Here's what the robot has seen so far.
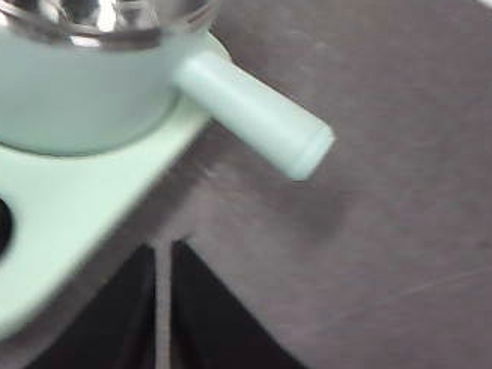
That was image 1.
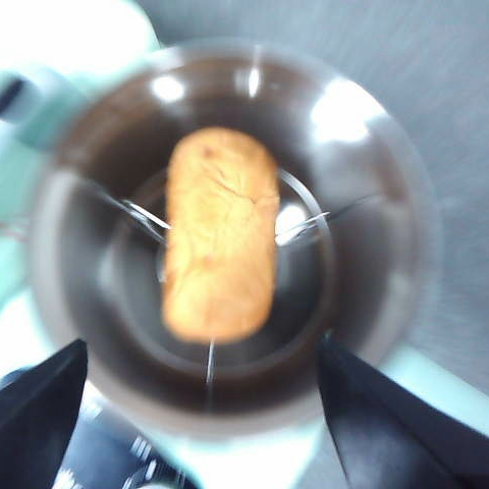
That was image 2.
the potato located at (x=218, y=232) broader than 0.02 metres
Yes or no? Yes
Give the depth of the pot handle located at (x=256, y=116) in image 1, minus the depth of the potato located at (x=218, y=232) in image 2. 0.151 metres
